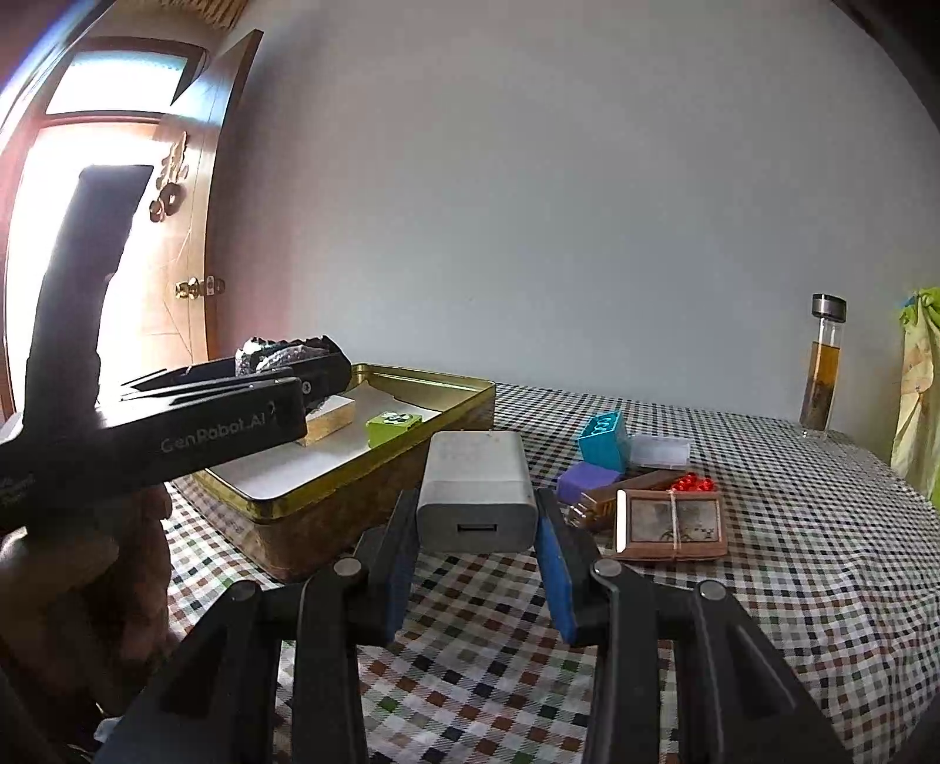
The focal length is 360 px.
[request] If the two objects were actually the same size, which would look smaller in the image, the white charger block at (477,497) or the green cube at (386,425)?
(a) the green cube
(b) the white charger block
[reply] (a) the green cube
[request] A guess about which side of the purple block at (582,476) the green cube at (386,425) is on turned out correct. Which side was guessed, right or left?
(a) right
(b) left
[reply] (b) left
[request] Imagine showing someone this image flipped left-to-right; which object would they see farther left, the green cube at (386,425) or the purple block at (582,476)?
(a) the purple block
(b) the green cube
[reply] (a) the purple block
